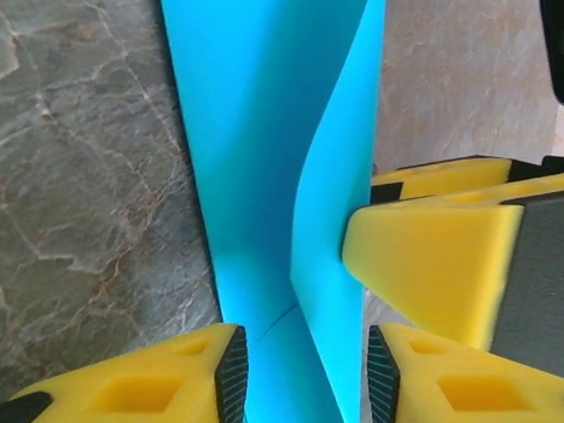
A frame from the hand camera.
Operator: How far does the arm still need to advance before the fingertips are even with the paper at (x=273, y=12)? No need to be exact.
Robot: Approx. 4 centimetres.
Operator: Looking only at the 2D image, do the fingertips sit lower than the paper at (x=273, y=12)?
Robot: Yes.
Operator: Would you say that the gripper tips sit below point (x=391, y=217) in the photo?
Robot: Yes.
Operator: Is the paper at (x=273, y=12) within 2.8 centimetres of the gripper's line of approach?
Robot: no
